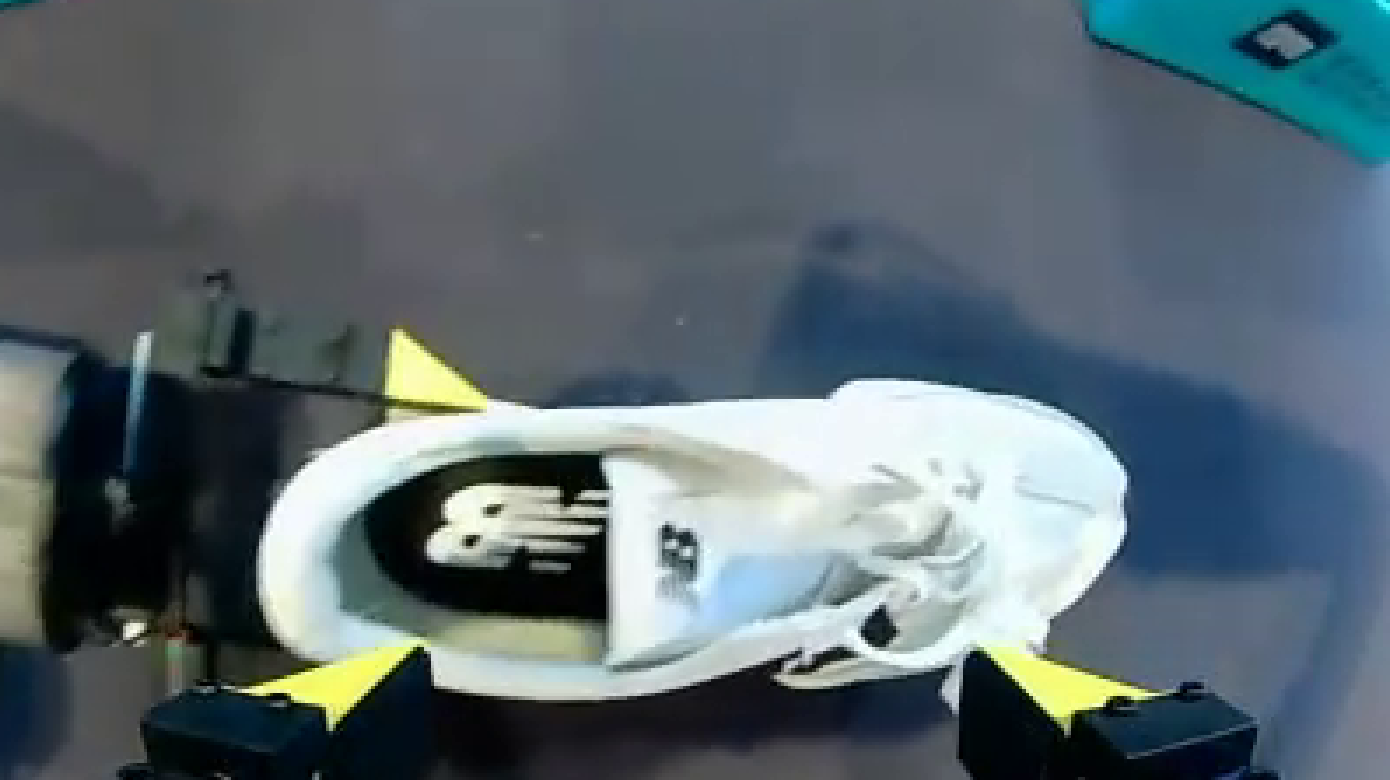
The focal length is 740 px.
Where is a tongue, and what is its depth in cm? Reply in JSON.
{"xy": [705, 561], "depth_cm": 17.2}
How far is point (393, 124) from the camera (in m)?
0.258
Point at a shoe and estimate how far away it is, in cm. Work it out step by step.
Pixel: (859, 533)
Edge pixels: (682, 406), (702, 678)
Apparent span = sqrt((702 - 682)**2 + (678 - 406)**2) = 273 px
Physical span ~ 6.8 cm
Depth = focal length * physical span / apparent span = 740 * 6.8 / 273 = 18.4 cm
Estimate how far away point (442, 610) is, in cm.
21.2
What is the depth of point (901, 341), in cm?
29.2
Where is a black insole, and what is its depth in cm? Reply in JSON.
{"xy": [502, 533], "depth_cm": 21.7}
